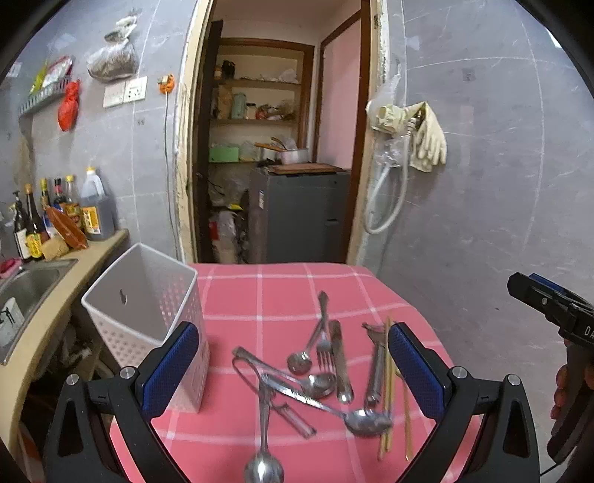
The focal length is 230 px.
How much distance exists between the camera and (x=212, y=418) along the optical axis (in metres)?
0.207

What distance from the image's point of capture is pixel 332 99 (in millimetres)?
1354

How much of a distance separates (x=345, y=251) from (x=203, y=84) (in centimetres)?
138.4

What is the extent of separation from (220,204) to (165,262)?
72.64 inches

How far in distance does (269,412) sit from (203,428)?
81 mm

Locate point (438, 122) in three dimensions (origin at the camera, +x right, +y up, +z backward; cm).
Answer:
(50.4, 47.7, -57.2)

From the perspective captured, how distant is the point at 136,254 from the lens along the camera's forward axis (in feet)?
0.696

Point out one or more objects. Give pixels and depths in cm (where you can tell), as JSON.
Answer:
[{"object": "white perforated holder", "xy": [149, 297], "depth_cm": 23.6}, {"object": "pink checked tablecloth", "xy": [260, 297], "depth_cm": 41.0}, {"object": "fork", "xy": [324, 346], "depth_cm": 32.8}, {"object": "grey cabinet", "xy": [301, 212], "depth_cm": 122.6}, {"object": "sink", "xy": [26, 286]}]

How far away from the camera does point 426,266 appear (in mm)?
739

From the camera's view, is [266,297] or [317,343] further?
[266,297]

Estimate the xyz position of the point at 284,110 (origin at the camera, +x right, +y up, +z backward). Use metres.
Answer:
(-0.084, 1.323, -1.734)

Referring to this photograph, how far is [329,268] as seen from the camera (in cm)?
50.5

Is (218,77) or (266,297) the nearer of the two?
(266,297)

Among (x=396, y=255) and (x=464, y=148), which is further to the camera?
(x=396, y=255)

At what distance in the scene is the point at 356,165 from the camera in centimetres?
90.1

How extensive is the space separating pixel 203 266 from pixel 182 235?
351 mm

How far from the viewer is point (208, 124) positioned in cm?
128.7

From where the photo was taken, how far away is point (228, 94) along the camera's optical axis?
1524 mm
